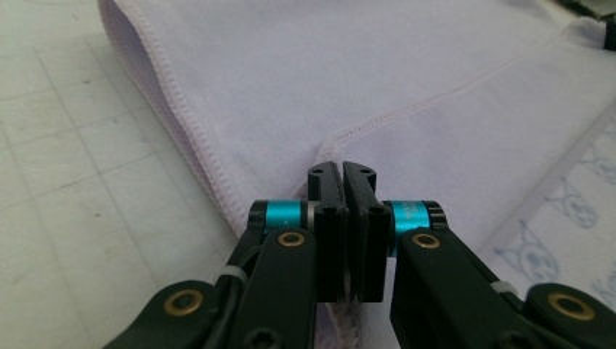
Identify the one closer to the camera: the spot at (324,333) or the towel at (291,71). the spot at (324,333)
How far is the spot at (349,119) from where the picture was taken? 161 mm
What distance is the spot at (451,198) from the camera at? 144 mm
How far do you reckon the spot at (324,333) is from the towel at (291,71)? 128 mm
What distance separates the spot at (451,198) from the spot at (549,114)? 136 mm
